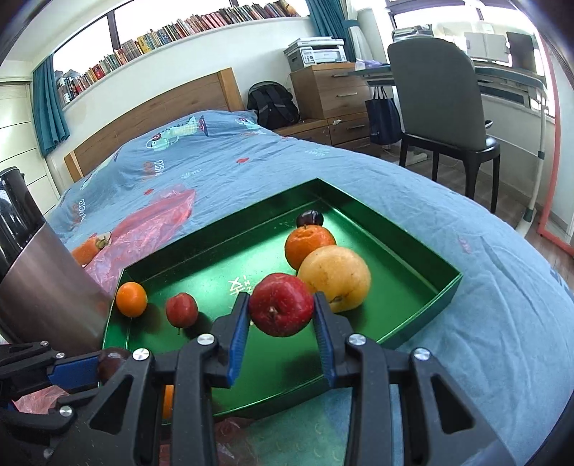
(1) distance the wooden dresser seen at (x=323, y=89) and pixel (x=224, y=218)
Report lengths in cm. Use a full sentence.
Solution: Measured in 3D, the distance from the wooden dresser seen at (x=323, y=89) to pixel (x=224, y=218) is 146.3 cm.
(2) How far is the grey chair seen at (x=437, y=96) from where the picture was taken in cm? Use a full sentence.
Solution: From the lens, the grey chair seen at (x=437, y=96) is about 53.7 cm away.
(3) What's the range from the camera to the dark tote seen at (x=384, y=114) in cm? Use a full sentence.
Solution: From the look of it, the dark tote seen at (x=384, y=114) is 119.4 cm from the camera.
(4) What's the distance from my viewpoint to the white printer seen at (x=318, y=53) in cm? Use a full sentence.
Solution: The white printer seen at (x=318, y=53) sits 118.9 cm from the camera.
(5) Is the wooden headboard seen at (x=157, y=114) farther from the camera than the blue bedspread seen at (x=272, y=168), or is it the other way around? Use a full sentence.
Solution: Between the wooden headboard seen at (x=157, y=114) and the blue bedspread seen at (x=272, y=168), the greater distance from the camera belongs to the wooden headboard.
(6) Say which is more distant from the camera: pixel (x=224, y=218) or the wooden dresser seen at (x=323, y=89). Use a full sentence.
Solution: Depth comparison of pixel (x=224, y=218) and the wooden dresser seen at (x=323, y=89): the farther is the wooden dresser seen at (x=323, y=89).
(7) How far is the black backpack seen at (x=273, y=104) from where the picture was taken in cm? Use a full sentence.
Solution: The image puts the black backpack seen at (x=273, y=104) at a depth of 137.2 cm.
